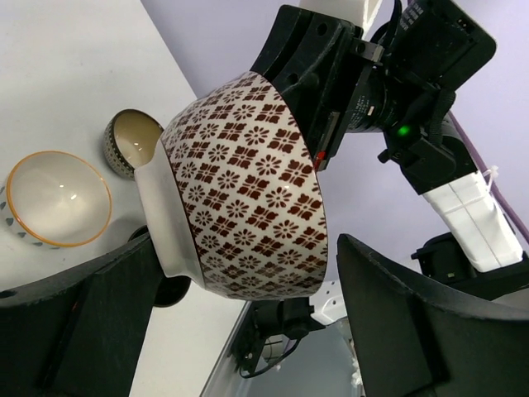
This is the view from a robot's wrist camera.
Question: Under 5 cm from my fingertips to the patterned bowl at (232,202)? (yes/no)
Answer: yes

